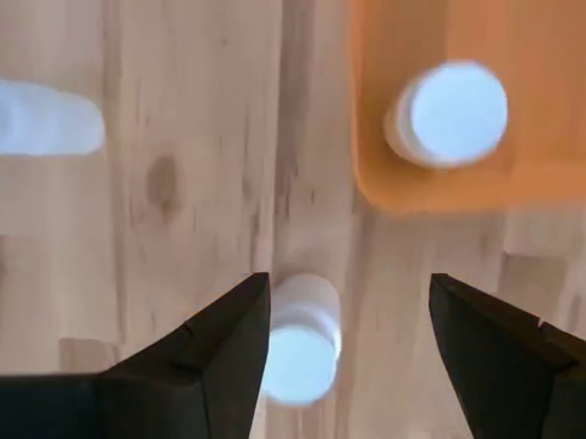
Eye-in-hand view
<question>How far left or right should I steer the arm to line up with the bottle @ (x=16, y=117)? Tell me briefly.</question>
<answer>Maybe 138 mm left.</answer>
<question>Depth to the bottle @ (x=16, y=117), please. Tell me briefly.</question>
<answer>Looks like 165 mm.</answer>
<question>State the up/down offset of the bottle @ (x=16, y=117) from the gripper's pointing line in the tool frame. Tell me briefly.</question>
<answer>38 mm up in the wrist view.</answer>
